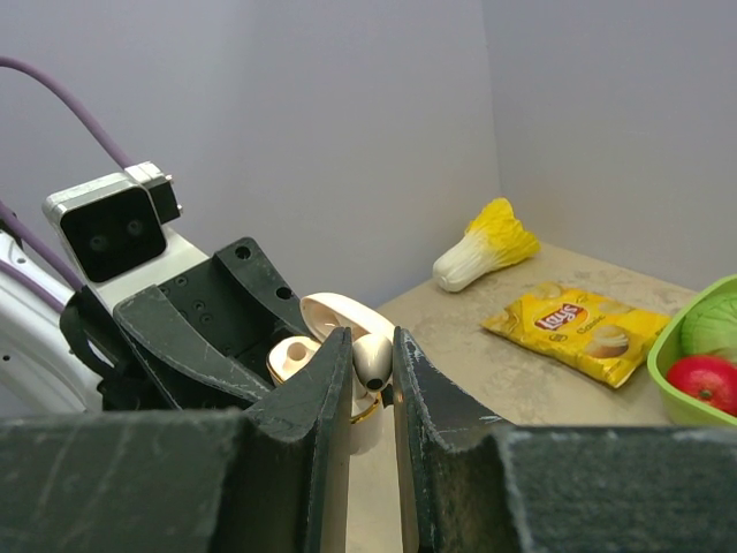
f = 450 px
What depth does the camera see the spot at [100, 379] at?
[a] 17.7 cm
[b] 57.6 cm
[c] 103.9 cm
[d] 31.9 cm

[d] 31.9 cm

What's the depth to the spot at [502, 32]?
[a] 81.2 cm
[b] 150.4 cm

[a] 81.2 cm

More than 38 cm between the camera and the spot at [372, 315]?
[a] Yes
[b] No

[b] No

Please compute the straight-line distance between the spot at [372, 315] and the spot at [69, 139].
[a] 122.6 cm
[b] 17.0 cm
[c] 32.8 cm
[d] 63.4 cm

[d] 63.4 cm

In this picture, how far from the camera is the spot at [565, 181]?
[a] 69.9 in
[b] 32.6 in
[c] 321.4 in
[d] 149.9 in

[b] 32.6 in

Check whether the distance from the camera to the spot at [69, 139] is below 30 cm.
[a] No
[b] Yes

[a] No

